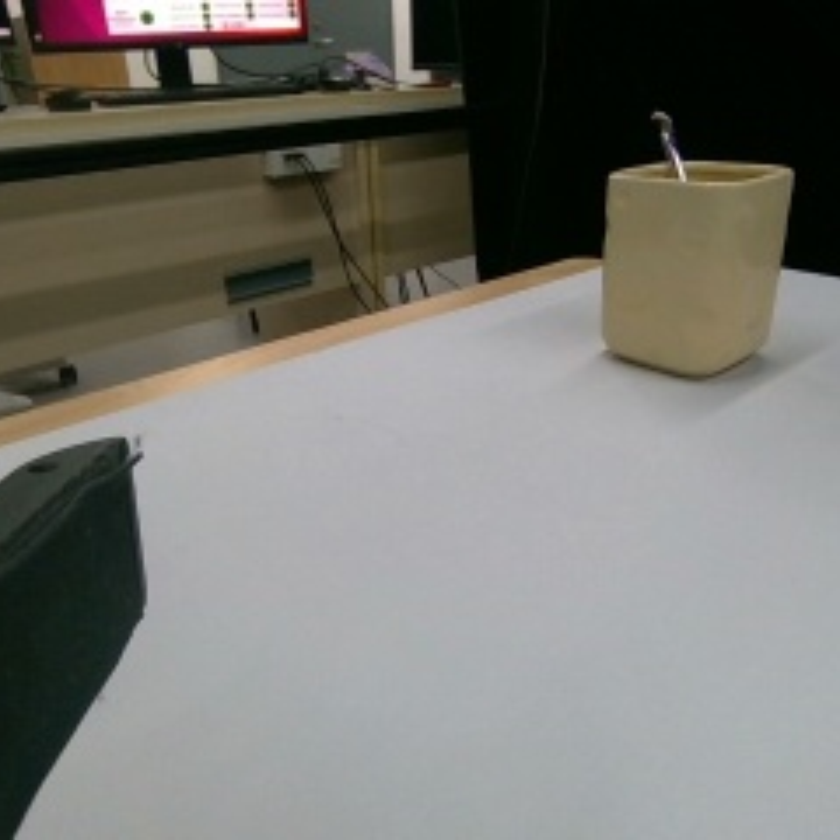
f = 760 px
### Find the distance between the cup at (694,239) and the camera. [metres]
It's about 0.400 metres away.

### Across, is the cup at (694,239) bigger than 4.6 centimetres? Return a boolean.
True

